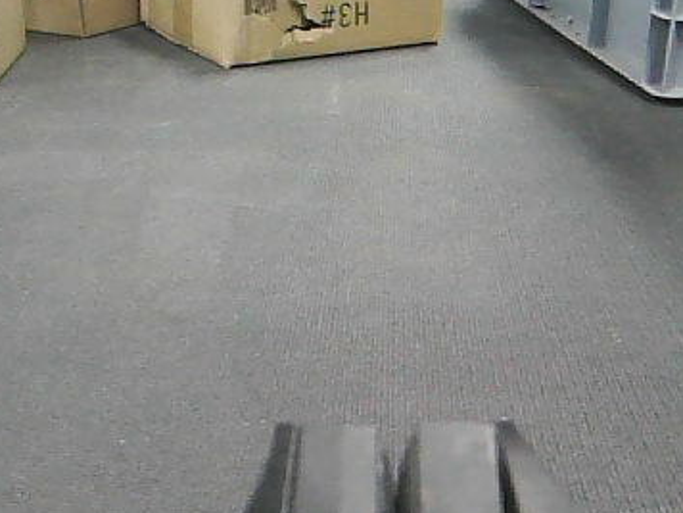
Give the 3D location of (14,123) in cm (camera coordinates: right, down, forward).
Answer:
(-24.7, -10.1, 73.2)

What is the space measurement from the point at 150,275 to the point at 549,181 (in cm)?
27.1

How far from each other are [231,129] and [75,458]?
1.304 ft

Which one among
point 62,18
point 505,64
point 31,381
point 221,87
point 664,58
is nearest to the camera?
point 31,381

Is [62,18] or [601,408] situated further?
[62,18]

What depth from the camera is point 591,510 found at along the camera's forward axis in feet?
1.064

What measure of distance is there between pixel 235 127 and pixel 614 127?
28.9cm

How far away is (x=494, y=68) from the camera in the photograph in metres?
0.884

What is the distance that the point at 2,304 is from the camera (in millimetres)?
470

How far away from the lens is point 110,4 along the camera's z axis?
3.341ft

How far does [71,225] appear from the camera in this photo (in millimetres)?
557

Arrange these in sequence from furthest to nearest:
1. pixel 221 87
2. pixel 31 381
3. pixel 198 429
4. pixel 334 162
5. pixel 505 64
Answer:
pixel 505 64 → pixel 221 87 → pixel 334 162 → pixel 31 381 → pixel 198 429

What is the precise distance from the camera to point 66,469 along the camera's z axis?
13.90 inches

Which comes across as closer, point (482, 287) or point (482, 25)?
point (482, 287)

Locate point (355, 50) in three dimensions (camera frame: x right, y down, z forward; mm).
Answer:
(15, -205, 940)

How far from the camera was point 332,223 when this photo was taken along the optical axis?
557 mm

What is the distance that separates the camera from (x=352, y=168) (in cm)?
64.4

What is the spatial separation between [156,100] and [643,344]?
494 millimetres

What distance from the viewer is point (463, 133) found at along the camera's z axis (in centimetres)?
71.0

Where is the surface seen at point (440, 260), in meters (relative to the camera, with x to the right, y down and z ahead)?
(0.053, 0.002, 0.510)

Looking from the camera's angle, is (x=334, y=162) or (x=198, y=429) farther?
(x=334, y=162)

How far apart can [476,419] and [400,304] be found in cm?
10.2

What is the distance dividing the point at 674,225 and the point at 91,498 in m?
0.365
